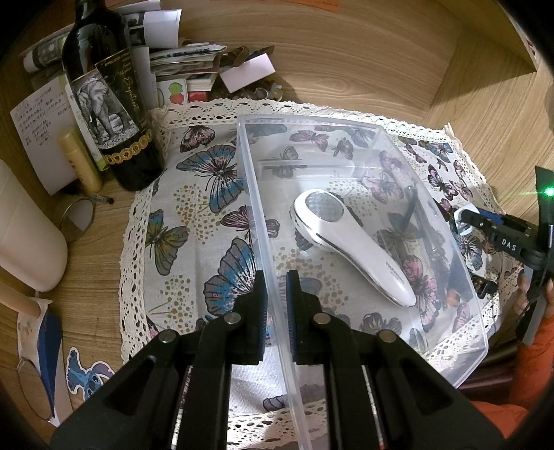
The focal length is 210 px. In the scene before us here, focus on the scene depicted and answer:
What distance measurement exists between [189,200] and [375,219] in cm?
20.4

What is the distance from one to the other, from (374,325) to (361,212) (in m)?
0.12

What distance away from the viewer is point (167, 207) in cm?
19.8

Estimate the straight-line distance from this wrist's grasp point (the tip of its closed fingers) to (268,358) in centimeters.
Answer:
6.8

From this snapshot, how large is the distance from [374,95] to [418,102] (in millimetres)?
144

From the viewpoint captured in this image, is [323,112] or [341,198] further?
[323,112]

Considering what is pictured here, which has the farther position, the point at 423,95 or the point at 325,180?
the point at 423,95

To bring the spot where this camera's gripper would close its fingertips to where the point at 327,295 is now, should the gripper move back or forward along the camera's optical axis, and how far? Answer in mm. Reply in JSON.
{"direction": "forward", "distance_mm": 41}

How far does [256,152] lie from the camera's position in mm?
202

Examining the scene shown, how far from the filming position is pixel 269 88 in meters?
0.28

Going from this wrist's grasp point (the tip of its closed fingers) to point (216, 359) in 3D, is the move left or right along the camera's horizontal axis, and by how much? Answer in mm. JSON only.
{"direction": "left", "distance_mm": 19}

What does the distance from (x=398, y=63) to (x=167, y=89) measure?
1.411 feet

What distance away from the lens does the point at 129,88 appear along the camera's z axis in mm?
130

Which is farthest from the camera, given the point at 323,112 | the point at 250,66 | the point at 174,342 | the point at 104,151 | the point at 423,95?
the point at 423,95

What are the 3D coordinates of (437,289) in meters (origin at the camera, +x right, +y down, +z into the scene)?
(0.181, 0.075, 0.182)

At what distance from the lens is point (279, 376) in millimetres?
131

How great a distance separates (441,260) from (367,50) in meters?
0.38

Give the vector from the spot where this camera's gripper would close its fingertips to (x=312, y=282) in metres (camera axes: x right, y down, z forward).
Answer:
(0.031, 0.017, 0.046)

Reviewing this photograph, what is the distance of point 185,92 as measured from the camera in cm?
20.4

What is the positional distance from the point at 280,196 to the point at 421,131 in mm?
384

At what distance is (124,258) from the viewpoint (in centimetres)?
16.7

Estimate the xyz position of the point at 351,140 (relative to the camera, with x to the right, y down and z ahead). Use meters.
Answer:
(0.081, -0.090, 0.209)

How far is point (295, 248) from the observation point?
19.3 cm

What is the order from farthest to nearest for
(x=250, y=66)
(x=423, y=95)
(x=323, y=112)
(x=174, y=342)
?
(x=423, y=95) > (x=323, y=112) > (x=250, y=66) > (x=174, y=342)

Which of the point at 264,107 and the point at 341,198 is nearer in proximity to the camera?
the point at 341,198

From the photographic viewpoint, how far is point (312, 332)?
0.238 feet

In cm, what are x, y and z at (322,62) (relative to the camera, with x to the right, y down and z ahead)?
(8.2, -28.7, 29.4)
